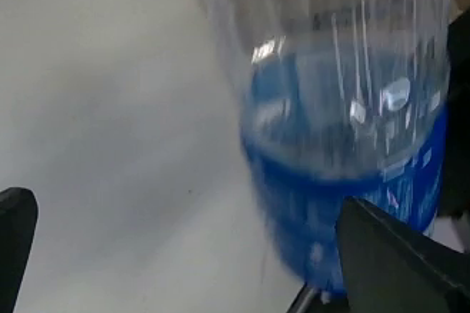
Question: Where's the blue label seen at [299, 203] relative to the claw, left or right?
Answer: Right.

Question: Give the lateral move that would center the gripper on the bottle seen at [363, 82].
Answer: Right 5.2 centimeters.

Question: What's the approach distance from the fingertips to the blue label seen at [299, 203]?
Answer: Approximately 1.2 centimeters.

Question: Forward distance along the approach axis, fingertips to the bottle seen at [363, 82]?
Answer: Approximately 3.7 centimeters.

